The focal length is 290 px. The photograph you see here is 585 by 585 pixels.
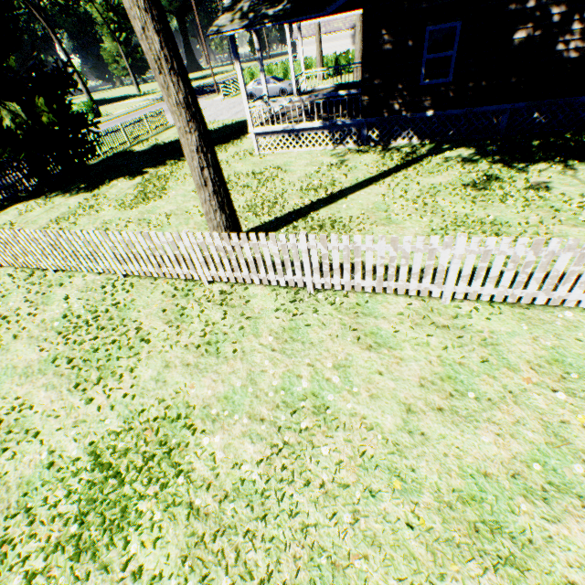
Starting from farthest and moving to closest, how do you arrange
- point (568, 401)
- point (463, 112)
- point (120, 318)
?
1. point (463, 112)
2. point (120, 318)
3. point (568, 401)

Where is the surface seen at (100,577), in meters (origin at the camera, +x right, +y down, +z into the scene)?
(-2.07, 3.06, 3.15)

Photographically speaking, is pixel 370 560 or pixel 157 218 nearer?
pixel 370 560

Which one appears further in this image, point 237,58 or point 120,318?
point 237,58

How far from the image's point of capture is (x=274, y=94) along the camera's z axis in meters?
25.7

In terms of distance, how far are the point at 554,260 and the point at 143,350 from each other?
8.05 meters

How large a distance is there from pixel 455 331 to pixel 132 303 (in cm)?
655

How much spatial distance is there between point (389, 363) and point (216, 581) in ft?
11.0

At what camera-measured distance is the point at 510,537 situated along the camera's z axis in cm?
291

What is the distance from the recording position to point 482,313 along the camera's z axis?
502 cm

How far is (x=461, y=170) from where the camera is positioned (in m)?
9.35

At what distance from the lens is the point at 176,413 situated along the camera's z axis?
14.6 ft

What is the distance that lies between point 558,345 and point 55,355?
8811 mm

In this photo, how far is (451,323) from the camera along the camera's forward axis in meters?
4.95

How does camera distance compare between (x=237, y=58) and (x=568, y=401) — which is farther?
(x=237, y=58)

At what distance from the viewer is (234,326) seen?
5656 millimetres

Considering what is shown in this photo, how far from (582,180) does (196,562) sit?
37.7 ft

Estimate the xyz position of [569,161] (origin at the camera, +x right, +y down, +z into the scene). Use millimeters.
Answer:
(8235, -3906, 8711)

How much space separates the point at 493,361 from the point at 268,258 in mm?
4072

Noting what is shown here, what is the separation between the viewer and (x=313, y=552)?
3.04 meters

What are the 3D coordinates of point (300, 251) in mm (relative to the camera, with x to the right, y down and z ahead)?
(193, -1009, 7254)

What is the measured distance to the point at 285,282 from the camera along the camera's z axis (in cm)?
606

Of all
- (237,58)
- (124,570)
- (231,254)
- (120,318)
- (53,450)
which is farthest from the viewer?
(237,58)
